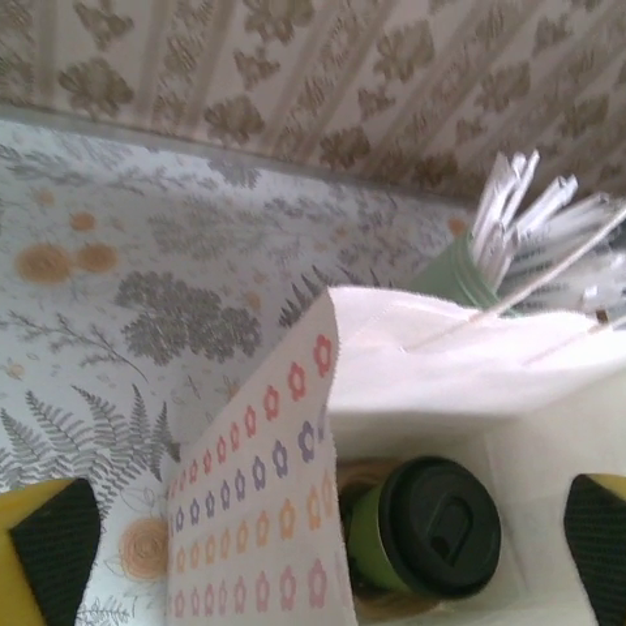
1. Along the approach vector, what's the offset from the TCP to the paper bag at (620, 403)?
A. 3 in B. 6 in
B. 6 in
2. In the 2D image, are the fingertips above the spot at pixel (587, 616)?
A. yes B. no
A. yes
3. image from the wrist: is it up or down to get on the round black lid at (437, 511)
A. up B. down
B. down
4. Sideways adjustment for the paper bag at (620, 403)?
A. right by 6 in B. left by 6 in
A. right by 6 in
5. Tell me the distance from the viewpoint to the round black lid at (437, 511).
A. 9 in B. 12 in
B. 12 in
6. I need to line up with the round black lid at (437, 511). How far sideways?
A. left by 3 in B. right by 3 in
B. right by 3 in
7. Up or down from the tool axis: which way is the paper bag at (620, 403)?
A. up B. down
B. down
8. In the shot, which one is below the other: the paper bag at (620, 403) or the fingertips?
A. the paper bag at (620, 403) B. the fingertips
B. the fingertips
